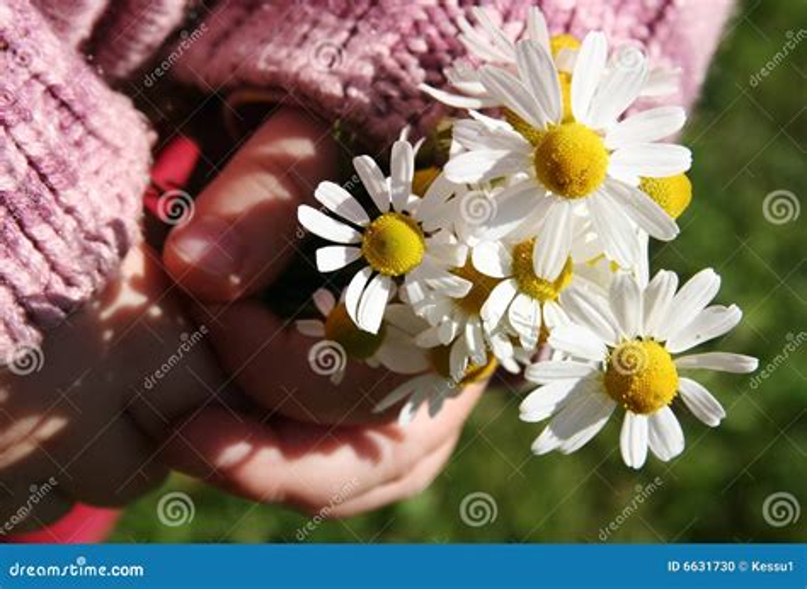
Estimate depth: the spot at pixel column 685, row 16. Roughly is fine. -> ~32 cm
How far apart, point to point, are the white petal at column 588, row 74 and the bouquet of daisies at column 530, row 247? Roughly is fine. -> ~3 cm
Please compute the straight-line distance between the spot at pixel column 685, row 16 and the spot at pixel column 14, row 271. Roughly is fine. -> ~14 cm
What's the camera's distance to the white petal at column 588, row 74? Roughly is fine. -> ~25 cm
